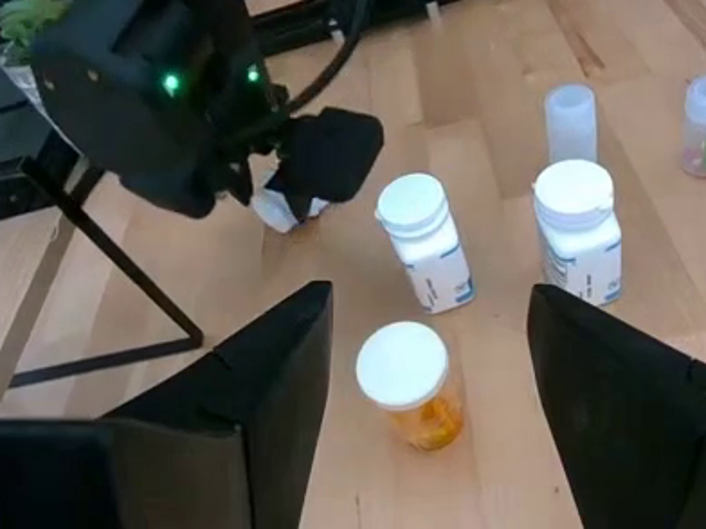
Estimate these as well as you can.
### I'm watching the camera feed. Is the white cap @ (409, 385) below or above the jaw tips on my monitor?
below

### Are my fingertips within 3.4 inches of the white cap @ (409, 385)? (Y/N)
N

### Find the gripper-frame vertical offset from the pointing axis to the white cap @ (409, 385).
down 4.6 inches

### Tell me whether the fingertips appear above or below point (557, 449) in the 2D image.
above

